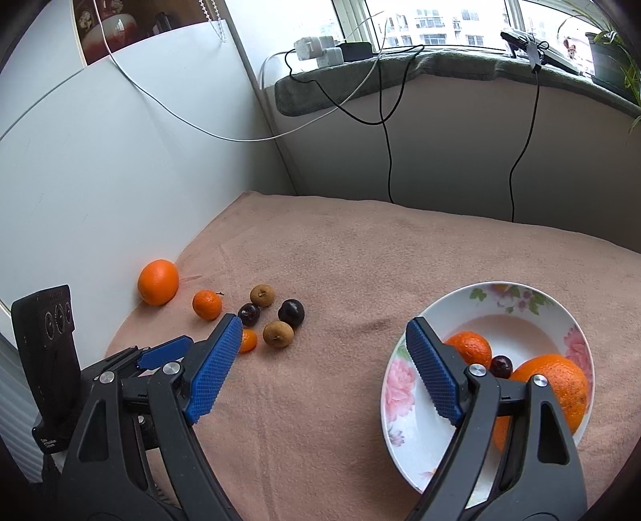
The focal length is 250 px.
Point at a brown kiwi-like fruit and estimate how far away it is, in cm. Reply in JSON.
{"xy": [277, 333], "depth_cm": 21.4}
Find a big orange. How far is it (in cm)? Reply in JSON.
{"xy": [159, 277], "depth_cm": 30.6}
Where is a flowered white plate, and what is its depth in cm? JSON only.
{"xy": [524, 324], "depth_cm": 14.7}
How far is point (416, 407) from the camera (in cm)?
13.8
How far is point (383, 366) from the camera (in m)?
0.185
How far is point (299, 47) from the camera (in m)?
0.383
